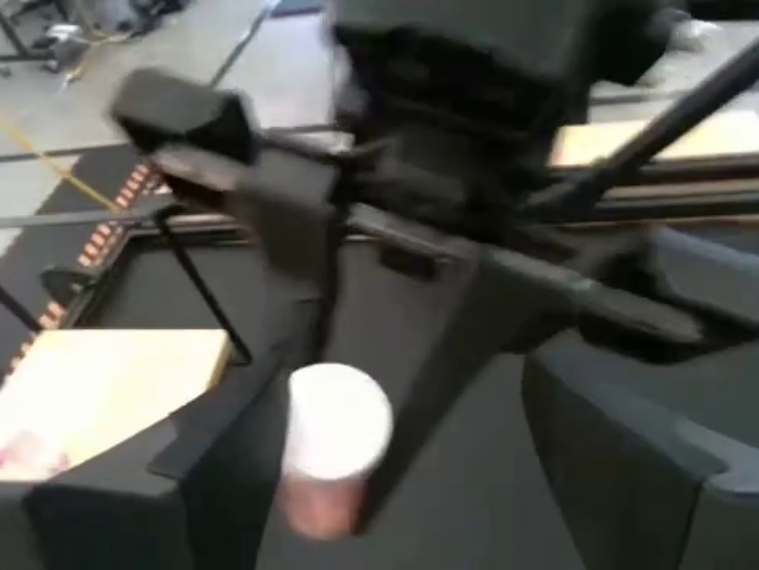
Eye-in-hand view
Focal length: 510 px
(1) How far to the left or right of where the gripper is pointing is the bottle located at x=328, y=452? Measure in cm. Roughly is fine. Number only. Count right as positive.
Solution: -2
